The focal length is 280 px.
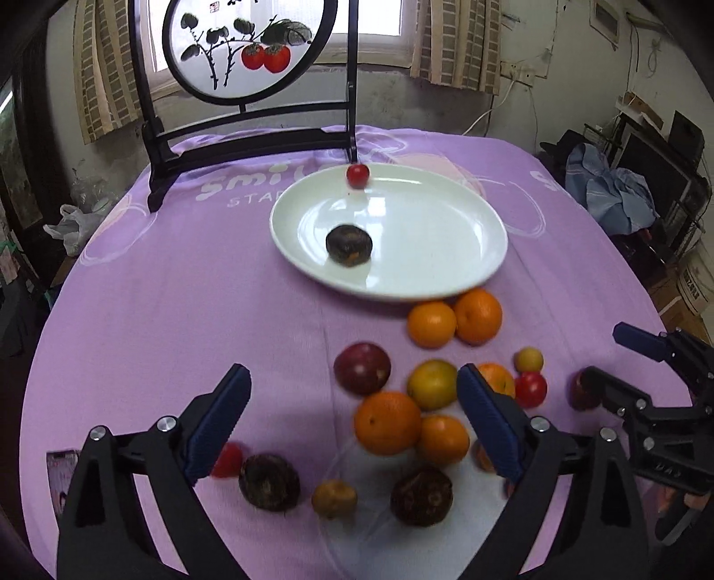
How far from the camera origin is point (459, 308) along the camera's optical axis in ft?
0.694

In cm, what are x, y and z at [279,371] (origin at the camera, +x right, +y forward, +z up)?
(-5.7, 20.3, -6.1)

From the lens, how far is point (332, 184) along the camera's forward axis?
342 mm

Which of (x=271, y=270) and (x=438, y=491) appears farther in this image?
(x=271, y=270)

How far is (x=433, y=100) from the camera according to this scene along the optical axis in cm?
84.9

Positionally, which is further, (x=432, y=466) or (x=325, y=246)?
(x=325, y=246)

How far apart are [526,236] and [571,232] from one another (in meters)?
0.116

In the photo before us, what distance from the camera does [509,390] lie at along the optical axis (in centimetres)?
16.6

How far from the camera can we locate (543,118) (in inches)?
33.37

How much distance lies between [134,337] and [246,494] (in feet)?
0.626

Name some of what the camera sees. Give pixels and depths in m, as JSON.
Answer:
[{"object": "dark brown fruit", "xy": [348, 244], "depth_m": 0.242}, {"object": "white plate", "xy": [446, 232], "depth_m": 0.303}, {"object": "small red tomato", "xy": [358, 175], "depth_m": 0.339}]

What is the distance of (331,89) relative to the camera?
2.639 feet

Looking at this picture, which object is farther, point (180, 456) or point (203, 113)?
point (203, 113)

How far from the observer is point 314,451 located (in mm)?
167

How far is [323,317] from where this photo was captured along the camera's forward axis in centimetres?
23.6

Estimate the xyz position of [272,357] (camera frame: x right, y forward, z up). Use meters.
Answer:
(-0.065, 0.211, -0.052)

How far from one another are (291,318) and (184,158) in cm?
37.9

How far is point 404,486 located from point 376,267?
0.635ft
